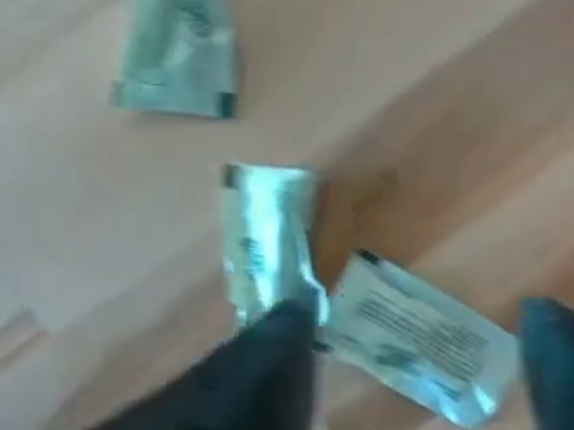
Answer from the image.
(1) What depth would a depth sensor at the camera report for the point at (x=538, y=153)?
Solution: roughly 169 mm
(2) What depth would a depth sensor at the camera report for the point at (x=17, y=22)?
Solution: roughly 174 mm
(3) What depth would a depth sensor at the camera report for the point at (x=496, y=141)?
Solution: roughly 169 mm
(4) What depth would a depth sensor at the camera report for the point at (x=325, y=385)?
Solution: roughly 180 mm
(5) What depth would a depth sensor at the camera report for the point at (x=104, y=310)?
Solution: roughly 181 mm
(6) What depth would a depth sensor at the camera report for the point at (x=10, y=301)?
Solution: roughly 183 mm
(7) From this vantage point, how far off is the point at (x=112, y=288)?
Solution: roughly 180 mm
